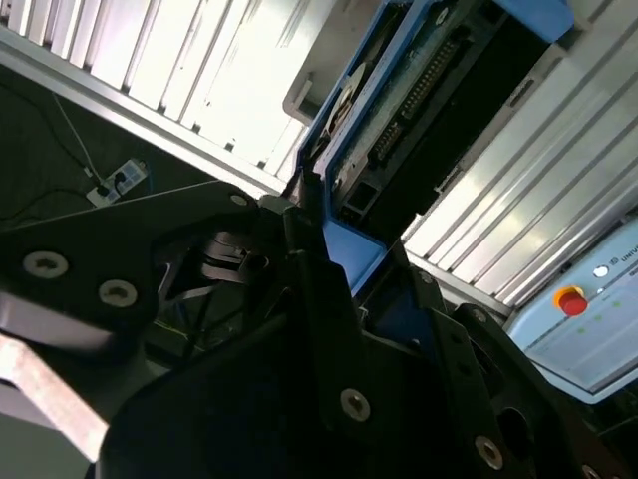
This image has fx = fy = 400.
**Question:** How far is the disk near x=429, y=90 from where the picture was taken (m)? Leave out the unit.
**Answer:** 0.103

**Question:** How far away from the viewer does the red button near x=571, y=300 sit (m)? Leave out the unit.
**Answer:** 0.479

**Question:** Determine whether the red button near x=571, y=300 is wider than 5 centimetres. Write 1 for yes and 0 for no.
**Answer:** 0

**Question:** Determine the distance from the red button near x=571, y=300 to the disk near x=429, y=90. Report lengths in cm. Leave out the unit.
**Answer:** 48.3

